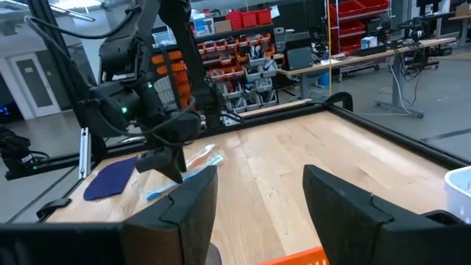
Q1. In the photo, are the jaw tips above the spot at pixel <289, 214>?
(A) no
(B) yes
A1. B

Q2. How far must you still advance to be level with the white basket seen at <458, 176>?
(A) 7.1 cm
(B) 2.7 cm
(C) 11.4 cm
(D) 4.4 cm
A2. C

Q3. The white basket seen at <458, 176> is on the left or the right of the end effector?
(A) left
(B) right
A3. B

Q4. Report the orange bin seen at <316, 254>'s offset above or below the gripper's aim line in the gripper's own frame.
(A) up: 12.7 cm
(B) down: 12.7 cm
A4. B

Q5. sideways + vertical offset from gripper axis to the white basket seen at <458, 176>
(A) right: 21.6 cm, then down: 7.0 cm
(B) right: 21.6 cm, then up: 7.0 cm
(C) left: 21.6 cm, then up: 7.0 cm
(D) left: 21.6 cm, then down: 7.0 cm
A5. A

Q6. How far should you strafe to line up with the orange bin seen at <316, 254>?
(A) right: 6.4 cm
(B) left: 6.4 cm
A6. A

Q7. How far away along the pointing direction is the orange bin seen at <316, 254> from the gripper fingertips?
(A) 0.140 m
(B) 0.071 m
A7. B

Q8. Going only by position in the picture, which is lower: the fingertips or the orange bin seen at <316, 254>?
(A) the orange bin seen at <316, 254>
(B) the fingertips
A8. A

